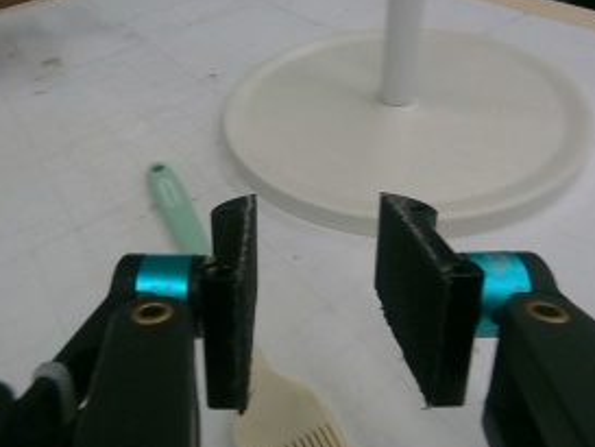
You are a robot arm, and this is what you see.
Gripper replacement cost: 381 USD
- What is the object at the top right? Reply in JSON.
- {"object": "round white base with an upright pole"}
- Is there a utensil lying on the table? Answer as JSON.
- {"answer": "yes"}
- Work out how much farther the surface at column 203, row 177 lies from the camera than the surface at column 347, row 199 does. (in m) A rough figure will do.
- Looks like 0.04 m.
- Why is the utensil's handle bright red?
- The utensil's handle is not red; it is pale green.
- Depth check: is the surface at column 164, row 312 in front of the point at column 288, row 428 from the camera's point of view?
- Yes
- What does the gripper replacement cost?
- 381 USD
